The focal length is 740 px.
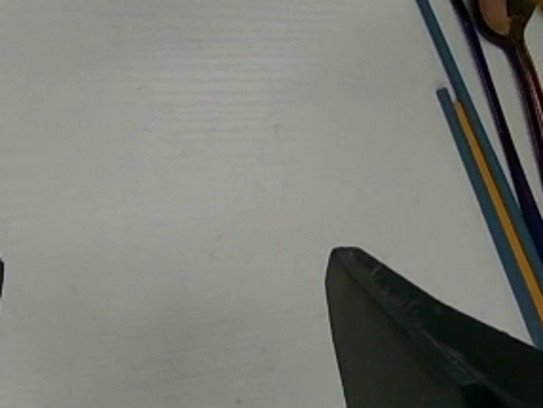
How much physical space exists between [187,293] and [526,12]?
0.646 ft

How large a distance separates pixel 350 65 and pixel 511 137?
92 mm

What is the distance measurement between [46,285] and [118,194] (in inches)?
1.81

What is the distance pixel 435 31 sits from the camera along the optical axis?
342mm

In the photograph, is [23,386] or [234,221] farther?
[234,221]

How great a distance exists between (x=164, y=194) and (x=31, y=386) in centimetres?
9.4

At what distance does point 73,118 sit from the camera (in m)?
0.284

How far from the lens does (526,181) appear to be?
0.373 meters

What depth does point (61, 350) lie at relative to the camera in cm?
29.4

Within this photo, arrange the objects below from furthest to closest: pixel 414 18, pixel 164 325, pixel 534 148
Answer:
pixel 534 148, pixel 414 18, pixel 164 325

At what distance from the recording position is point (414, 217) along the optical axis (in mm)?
352

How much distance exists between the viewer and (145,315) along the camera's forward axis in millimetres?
307

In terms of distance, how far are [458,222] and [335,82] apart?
9.3 centimetres

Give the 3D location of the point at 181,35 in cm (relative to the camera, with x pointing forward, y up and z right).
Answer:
(29.7, 6.8, -3.7)

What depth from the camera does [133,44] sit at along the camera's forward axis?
11.39 inches

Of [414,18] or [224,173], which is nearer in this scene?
[224,173]

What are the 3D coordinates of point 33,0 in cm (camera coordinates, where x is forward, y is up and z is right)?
(27.1, 7.7, -9.1)

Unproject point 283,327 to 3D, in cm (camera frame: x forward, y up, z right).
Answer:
(33.3, -5.4, 0.5)

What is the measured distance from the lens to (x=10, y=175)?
27.7 cm

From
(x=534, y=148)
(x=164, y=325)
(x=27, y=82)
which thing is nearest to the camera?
(x=27, y=82)

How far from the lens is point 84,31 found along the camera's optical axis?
11.06 inches

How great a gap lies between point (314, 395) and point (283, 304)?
0.153ft

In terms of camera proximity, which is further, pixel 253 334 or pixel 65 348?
pixel 253 334
